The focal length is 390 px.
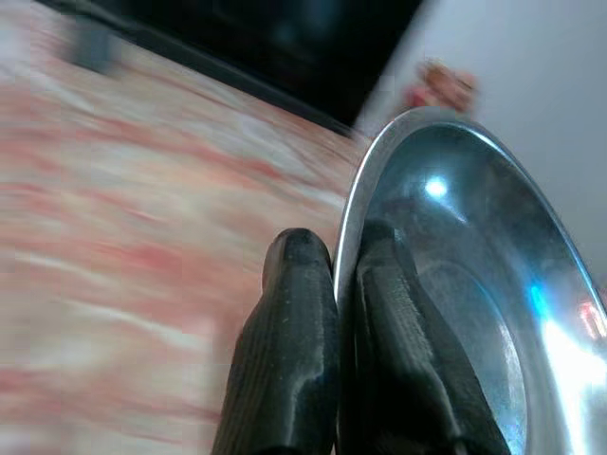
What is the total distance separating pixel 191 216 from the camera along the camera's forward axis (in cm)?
34.4

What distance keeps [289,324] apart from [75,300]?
0.21m

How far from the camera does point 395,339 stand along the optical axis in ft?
0.20

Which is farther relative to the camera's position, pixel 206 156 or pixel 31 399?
pixel 206 156

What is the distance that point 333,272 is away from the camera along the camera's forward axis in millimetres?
79

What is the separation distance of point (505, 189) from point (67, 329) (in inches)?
9.12

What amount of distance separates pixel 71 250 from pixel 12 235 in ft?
0.11

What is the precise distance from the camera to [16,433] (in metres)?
0.15

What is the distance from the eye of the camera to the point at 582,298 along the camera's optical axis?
0.19 meters

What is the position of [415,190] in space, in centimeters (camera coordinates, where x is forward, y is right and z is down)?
(15.9, 4.5, -1.6)

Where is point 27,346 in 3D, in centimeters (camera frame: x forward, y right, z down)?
(18.3, -13.3, 5.6)

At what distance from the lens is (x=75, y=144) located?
34.7cm

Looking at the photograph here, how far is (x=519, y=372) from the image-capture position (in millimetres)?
176

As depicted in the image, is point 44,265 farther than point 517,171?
Yes

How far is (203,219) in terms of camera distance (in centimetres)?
35.0

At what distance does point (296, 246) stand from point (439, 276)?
0.10m
